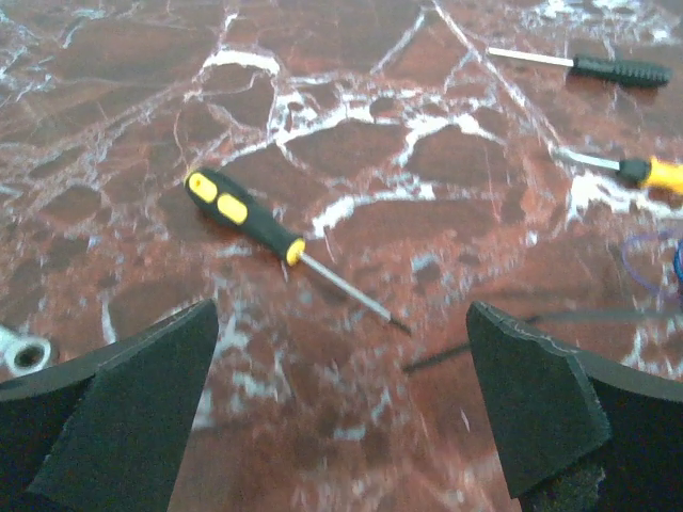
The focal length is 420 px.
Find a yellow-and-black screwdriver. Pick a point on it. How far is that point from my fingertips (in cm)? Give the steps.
Where the fingertips would meet: at (325, 307), depth ≈ 15.0 cm
Yellow-and-black screwdriver: at (221, 197), depth ≈ 23.5 cm
Ahead = object depth − fingertip depth = 23.5 − 15.0 = 8.5 cm
Right of the fingertips ≈ -6.2 cm
Down from the fingertips ≈ -5.1 cm
Distance = √(ahead² + right² + down²) = √(8.5² + (-6.2)² + (-5.1)²) = 11.7 cm
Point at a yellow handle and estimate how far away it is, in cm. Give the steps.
Position in the image: (665, 173)
Edges: (662, 187), (667, 162)
Apparent size = √((667 − 662)² + (187 − 162)²) = 25 px
True size ≈ 1.6 cm
Depth = focal length × true size ÷ apparent size = 420 × 1.6 ÷ 25 = 26.9 cm
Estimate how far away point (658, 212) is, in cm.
26.6
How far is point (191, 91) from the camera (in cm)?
32.4
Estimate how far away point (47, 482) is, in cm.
6.7
